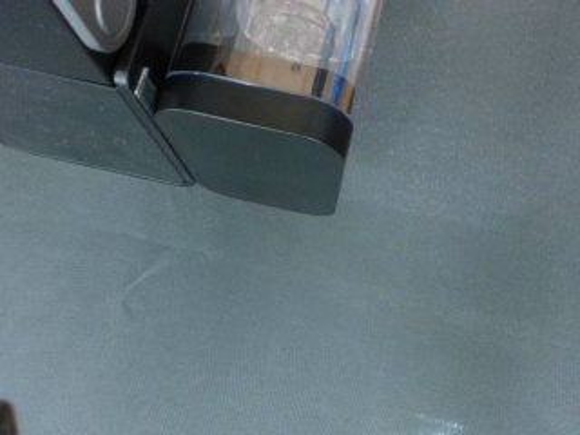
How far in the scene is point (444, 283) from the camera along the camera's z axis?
0.392m

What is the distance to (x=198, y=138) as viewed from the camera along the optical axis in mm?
231

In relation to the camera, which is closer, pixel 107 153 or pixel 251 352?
pixel 107 153

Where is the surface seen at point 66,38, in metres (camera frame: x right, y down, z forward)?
(-0.070, -0.053, 0.168)

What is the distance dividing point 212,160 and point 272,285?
0.537ft

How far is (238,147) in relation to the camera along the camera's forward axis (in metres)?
0.230

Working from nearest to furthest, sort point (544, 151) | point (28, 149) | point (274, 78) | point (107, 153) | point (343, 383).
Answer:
point (274, 78) → point (107, 153) → point (28, 149) → point (343, 383) → point (544, 151)

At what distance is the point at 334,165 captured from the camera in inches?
8.82

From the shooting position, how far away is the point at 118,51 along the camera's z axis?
0.190 m

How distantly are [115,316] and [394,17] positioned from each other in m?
0.315

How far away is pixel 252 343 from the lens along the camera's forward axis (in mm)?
387

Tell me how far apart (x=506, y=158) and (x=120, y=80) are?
31.0 cm

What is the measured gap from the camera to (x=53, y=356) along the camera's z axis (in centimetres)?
38.9

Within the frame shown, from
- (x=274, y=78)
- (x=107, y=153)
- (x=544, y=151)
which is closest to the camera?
(x=274, y=78)

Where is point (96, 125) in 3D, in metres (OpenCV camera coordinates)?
(-0.088, -0.039, 0.243)

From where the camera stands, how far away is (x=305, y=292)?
394 millimetres

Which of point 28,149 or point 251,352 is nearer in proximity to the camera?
point 28,149

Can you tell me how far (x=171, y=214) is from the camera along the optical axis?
0.411m

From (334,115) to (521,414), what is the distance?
269 mm

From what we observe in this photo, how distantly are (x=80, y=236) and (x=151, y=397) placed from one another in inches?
5.04

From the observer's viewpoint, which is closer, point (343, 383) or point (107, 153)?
point (107, 153)

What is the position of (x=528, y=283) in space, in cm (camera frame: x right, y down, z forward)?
(16.0, 4.7, 39.1)
